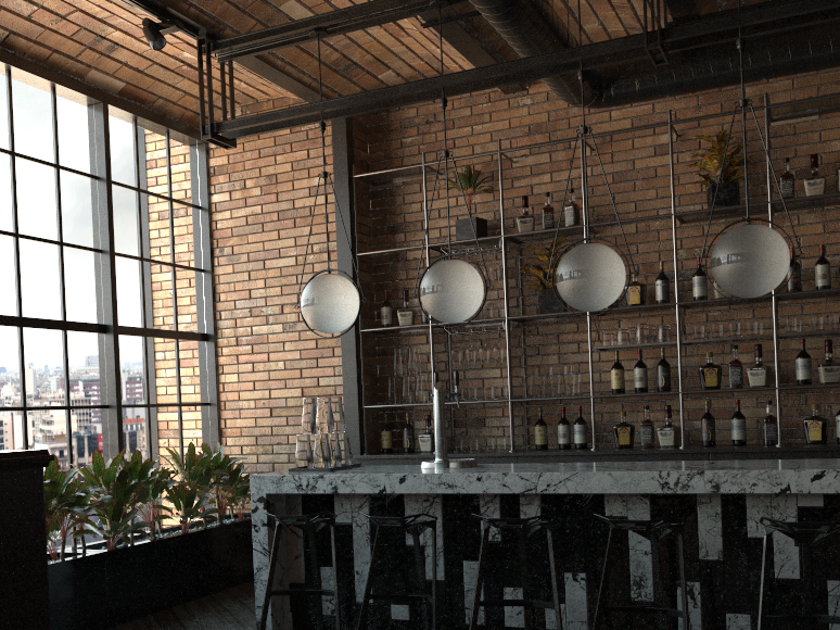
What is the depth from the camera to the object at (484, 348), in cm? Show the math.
Edge pixels: (484, 329), (484, 366)
Physical span across the view ≈ 25.6 cm
Span in the image = 366 - 329 = 37 px
Focal length ≈ 960 px
Distance from the camera = focal length · physical span / span in the image = 960 · 25.6 / 37 = 664.2 cm
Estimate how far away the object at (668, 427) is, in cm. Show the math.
Edge pixels: (666, 403), (673, 449)
Physical span across the view ≈ 30.6 cm
Span in the image = √((673 - 666)² + (449 - 403)²) = 47 px
Distance from the camera = focal length · physical span / span in the image = 960 · 30.6 / 47 = 625.0 cm
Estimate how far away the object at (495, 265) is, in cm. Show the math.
Edge pixels: (492, 245), (496, 281)
Physical span across the view ≈ 25.7 cm
Span in the image = √((496 - 492)² + (281 - 245)²) = 36 px
Distance from the camera = focal length · physical span / span in the image = 960 · 25.7 / 36 = 685.3 cm
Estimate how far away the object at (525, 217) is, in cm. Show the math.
Edge pixels: (523, 195), (526, 233)
Physical span across the view ≈ 26.5 cm
Span in the image = √((526 - 523)² + (233 - 195)²) = 38 px
Distance from the camera = focal length · physical span / span in the image = 960 · 26.5 / 38 = 669.5 cm
